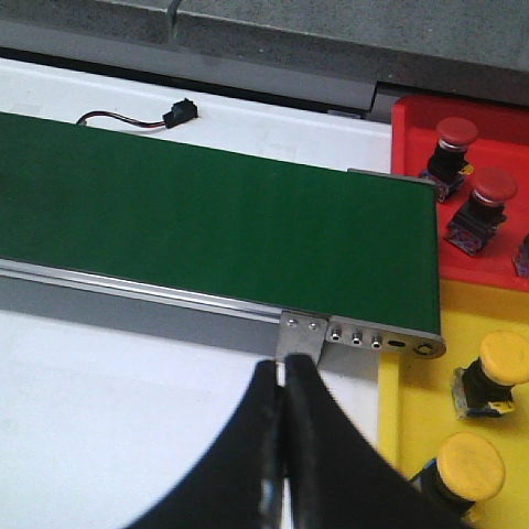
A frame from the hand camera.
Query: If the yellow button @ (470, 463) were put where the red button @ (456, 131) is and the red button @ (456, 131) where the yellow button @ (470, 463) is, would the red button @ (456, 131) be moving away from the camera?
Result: no
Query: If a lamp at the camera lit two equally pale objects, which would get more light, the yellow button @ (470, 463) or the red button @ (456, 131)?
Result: the yellow button
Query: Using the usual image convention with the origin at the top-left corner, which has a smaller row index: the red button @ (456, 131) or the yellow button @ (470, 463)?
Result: the red button
